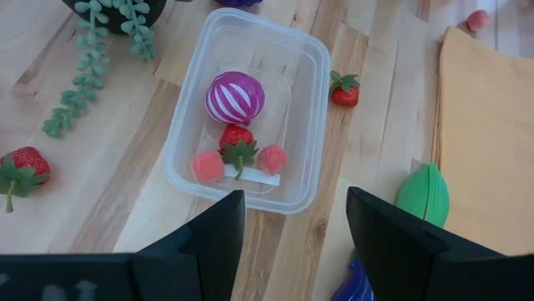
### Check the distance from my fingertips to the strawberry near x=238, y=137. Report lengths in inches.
5.4 inches

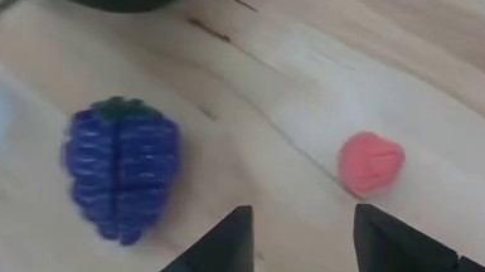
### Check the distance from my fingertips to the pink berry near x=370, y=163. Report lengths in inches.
2.6 inches

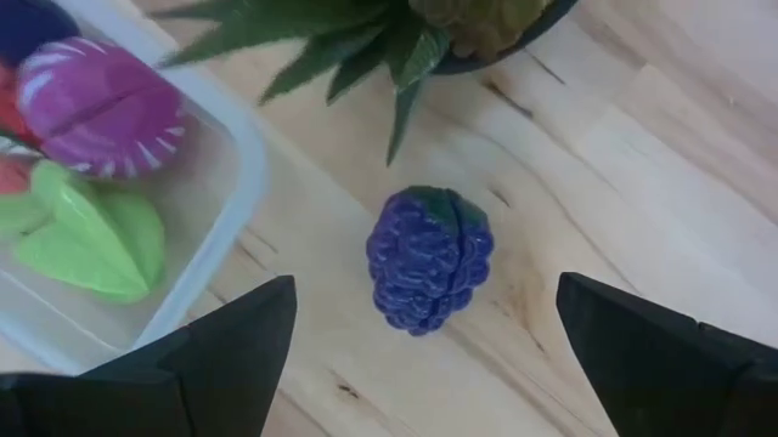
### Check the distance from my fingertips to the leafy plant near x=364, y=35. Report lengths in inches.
2.8 inches

